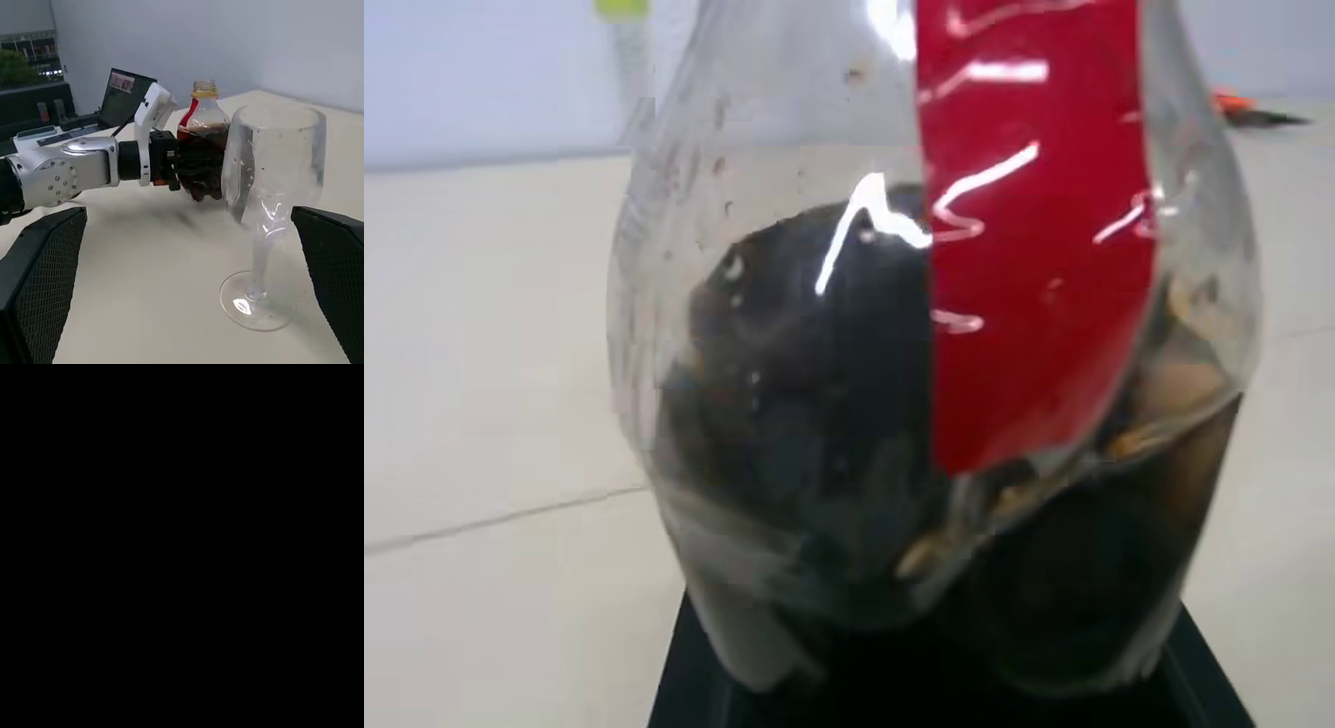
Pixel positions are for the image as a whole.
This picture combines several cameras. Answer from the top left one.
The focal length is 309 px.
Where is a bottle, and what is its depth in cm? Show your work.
Position in the image: (203, 137)
Opposite edges: (195, 199), (208, 81)
Span in pixels = √((208 - 195)² + (199 - 81)²) = 119 px
Physical span ≈ 14.9 cm
Depth = focal length · physical span / span in pixels = 309 · 14.9 / 119 = 38.7 cm
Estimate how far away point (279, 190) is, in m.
0.194
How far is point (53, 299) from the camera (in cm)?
7.2
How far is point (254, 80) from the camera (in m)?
0.863
